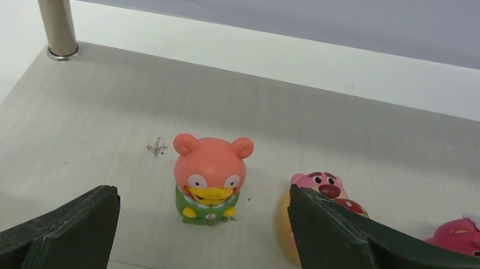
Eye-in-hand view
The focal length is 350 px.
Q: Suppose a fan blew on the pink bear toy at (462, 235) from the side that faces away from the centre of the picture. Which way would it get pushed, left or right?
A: left
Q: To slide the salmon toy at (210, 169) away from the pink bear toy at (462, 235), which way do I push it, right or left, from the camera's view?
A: left
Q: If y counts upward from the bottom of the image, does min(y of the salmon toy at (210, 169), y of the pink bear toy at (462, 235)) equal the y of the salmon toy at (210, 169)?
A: no
